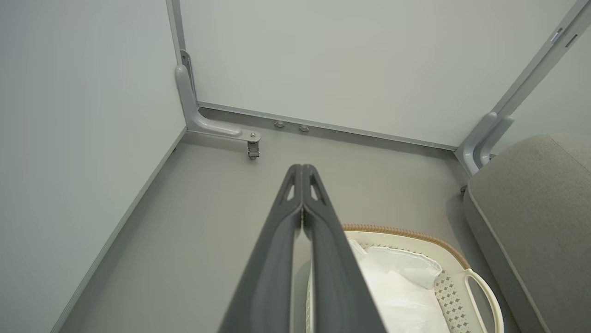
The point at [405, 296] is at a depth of 44.0 cm.
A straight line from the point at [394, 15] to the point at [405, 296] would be 62.9 cm long.
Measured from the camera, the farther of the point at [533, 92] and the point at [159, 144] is the point at [533, 92].
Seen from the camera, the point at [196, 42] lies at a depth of 59.6 cm.
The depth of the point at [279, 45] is 59.6 cm.
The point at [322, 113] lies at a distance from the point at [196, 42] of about 41.2 cm.
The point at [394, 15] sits 53.5 cm from the camera.
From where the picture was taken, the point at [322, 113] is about 73.5 cm away.
